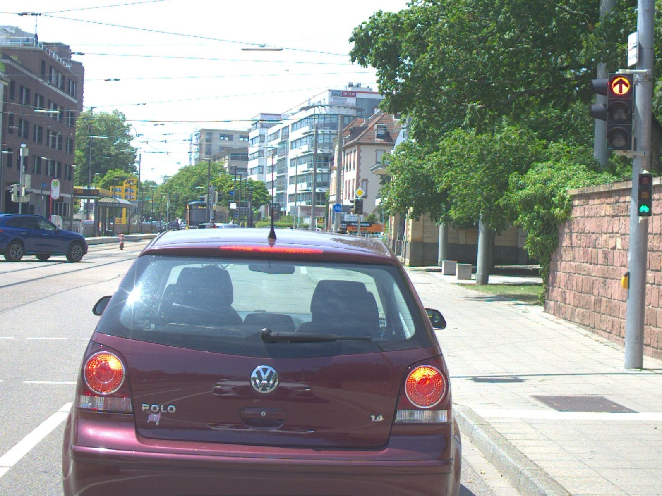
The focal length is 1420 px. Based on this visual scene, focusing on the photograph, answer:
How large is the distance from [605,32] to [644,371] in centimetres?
1338

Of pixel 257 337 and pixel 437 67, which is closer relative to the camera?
pixel 257 337

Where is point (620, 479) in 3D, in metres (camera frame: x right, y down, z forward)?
(1.68, 1.33, 8.26)

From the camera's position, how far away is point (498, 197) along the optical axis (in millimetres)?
39910

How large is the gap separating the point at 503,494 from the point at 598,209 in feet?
42.4

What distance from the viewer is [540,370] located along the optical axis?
15467 millimetres

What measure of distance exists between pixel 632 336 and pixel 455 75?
9303 mm

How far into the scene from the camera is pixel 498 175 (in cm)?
3955

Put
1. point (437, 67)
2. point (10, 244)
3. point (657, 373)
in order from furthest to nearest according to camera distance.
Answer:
point (10, 244) > point (437, 67) > point (657, 373)

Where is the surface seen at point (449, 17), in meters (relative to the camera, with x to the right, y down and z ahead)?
(2.23, -4.33, 26.76)

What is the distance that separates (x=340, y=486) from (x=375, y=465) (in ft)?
0.75

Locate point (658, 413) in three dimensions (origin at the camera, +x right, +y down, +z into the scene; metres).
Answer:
(2.66, 1.33, 11.54)

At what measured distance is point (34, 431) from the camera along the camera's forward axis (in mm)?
9801

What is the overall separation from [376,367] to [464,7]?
22005 mm

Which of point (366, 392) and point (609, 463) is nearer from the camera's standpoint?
point (366, 392)

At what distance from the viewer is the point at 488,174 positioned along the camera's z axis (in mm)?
39322

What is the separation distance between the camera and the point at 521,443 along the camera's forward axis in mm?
9610

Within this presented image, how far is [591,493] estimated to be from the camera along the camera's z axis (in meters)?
7.74

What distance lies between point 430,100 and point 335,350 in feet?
86.7

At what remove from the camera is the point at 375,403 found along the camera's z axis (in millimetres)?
5404

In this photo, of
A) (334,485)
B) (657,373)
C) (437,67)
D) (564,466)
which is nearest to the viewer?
(334,485)

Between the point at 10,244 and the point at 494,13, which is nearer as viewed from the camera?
the point at 494,13

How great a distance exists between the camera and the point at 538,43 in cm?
2789
